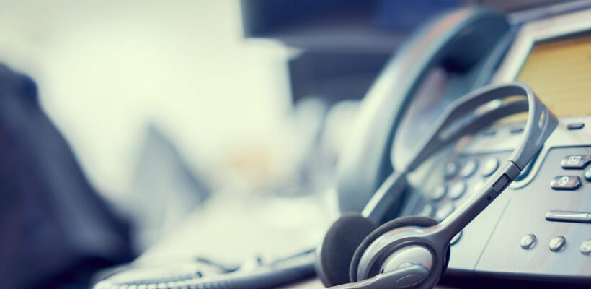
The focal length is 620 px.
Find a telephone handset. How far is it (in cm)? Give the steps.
Position in the image: (406, 79)
Opposite edges: (336, 191), (488, 10)
Span in pixels = √((488 − 336)² + (191 − 10)²) = 236 px
Actual span ≈ 16.7 cm
Distance from the camera = focal length × actual span / span in pixels = 620 × 16.7 / 236 = 43.9 cm
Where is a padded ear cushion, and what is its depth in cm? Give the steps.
Position in the image: (387, 229)
Opposite edges: (351, 261), (434, 219)
Span in pixels = √((434 − 351)² + (261 − 219)²) = 93 px
Actual span ≈ 4.6 cm
Distance from the camera = focal length × actual span / span in pixels = 620 × 4.6 / 93 = 30.7 cm
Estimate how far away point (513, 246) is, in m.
0.308
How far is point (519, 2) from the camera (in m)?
0.457
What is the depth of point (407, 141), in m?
0.453
